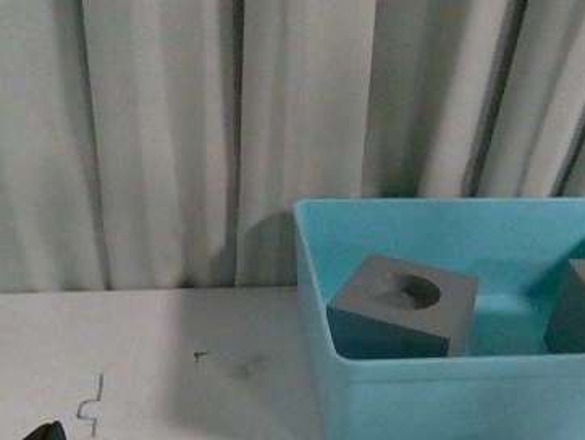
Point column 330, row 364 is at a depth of 38.0 cm.
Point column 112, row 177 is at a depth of 55.9 cm.
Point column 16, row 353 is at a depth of 53.1 cm.
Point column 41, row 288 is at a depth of 61.9 cm.
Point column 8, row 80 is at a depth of 50.9 cm.
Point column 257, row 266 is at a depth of 63.2 cm.
